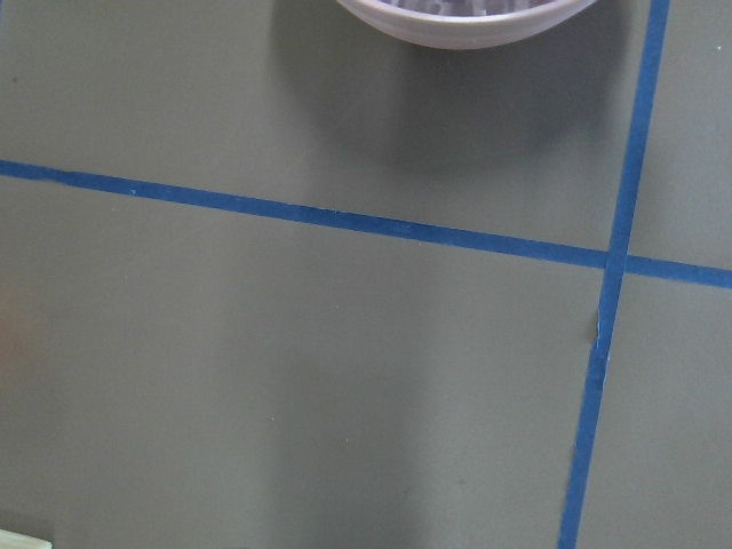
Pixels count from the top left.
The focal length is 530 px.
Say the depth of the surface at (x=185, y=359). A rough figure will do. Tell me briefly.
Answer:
Depth: 325 mm.
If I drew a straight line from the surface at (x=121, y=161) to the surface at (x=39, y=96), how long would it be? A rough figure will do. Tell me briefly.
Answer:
About 71 mm, straight-line.
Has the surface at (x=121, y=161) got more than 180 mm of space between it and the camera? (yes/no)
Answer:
Yes.
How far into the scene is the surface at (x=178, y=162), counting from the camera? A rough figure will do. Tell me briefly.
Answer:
Depth: 326 mm.
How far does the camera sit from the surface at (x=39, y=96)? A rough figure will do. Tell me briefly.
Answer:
Around 336 mm.
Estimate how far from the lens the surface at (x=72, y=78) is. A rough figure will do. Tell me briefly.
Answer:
334 mm, roughly.
